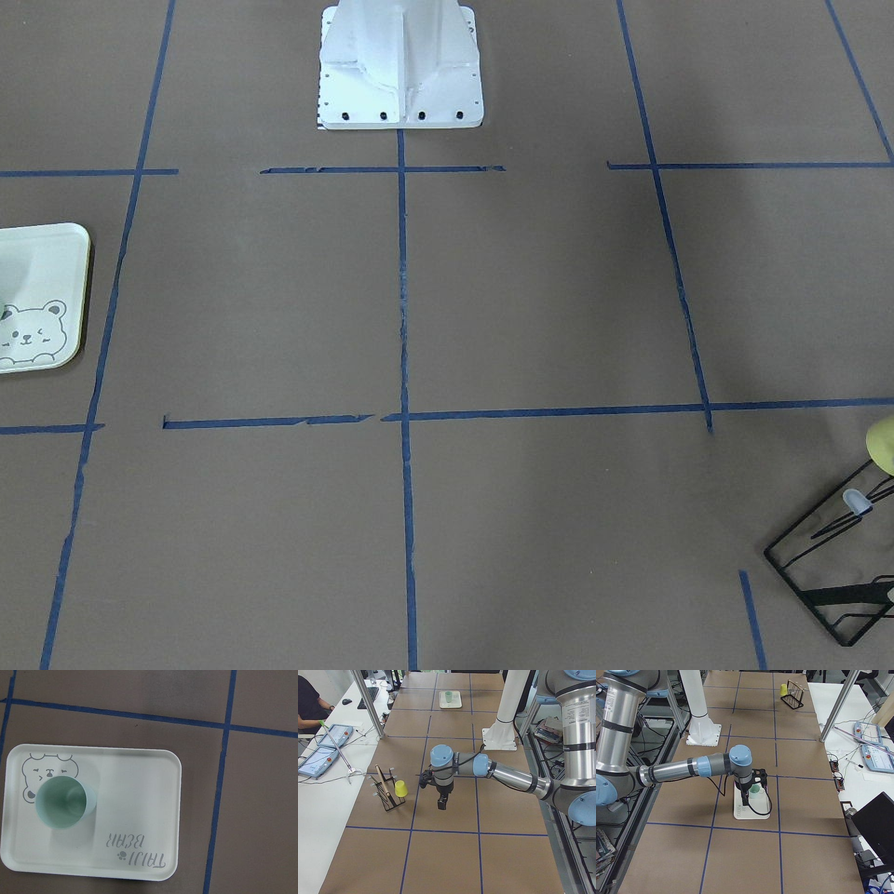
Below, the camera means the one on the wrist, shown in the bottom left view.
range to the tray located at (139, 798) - 39.5 cm.
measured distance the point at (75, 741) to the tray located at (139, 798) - 15.5 cm.
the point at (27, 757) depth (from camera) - 40.5 cm.
